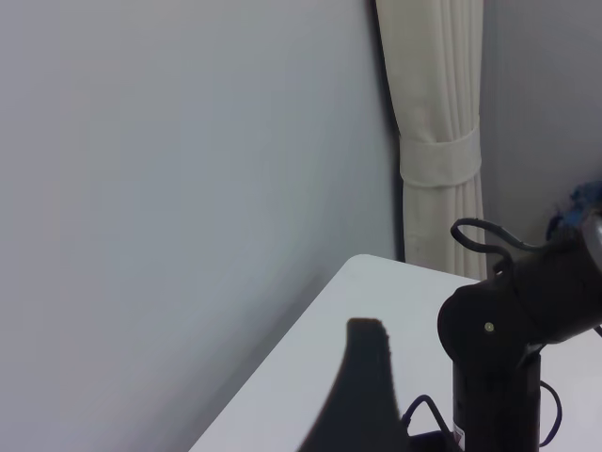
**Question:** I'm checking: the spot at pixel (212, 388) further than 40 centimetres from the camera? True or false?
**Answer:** true

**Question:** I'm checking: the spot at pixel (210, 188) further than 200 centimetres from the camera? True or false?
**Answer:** false

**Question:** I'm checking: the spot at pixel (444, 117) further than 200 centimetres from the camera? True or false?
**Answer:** false

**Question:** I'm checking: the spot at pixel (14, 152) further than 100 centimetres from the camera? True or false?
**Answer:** false

